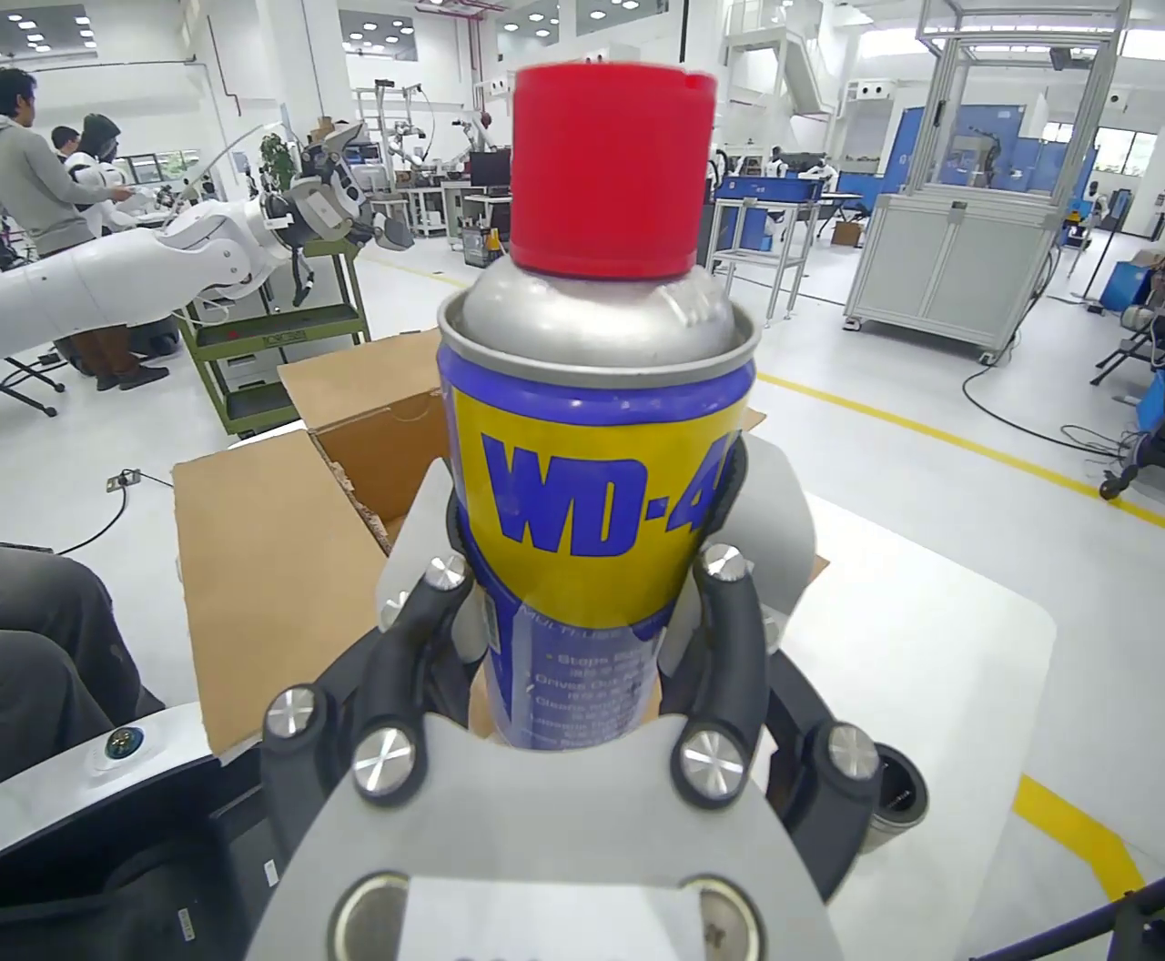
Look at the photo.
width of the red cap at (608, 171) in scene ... 3 centimeters
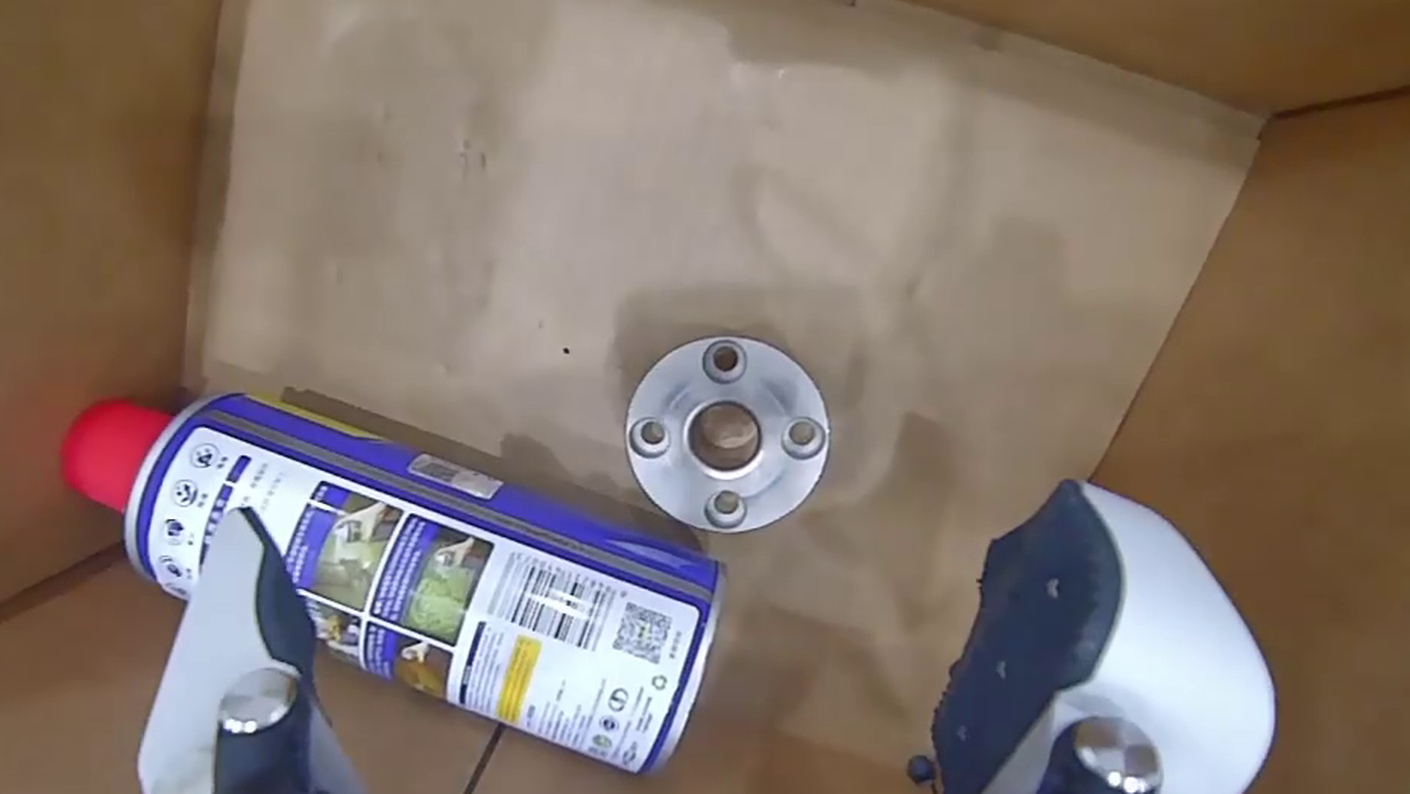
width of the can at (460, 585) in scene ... 6 centimeters
